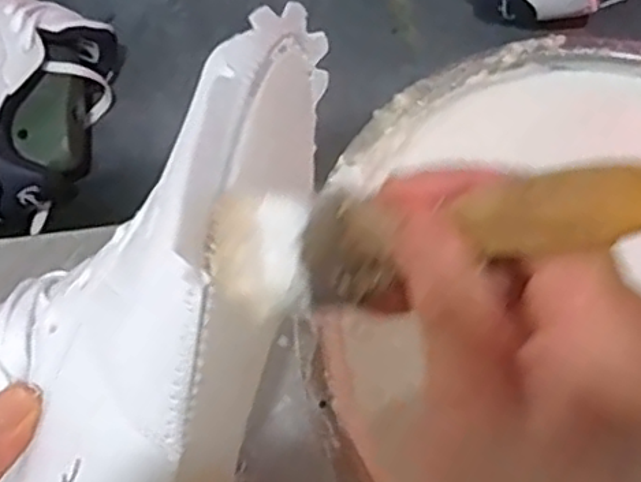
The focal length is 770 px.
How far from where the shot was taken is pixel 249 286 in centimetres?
25.0

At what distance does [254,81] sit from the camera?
273mm

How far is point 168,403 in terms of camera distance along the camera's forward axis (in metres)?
0.267

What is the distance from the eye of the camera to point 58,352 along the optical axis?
0.298 m

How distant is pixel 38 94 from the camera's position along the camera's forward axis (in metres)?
0.570

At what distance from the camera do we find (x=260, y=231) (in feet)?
0.799

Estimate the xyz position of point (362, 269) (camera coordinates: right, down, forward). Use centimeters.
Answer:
(1.3, 0.8, 22.6)

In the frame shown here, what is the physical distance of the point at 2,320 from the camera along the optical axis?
31.6 cm

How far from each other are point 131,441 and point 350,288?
0.318ft

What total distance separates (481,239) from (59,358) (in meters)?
0.172

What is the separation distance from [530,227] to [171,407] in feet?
0.452

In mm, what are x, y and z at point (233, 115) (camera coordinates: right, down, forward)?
(-29, -43, 265)

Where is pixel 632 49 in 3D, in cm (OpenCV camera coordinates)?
(19.7, -12.0, 46.2)

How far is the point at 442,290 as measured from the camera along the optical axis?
7.87 inches

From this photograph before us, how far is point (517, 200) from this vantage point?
0.633ft

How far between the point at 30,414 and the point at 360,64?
0.392 metres
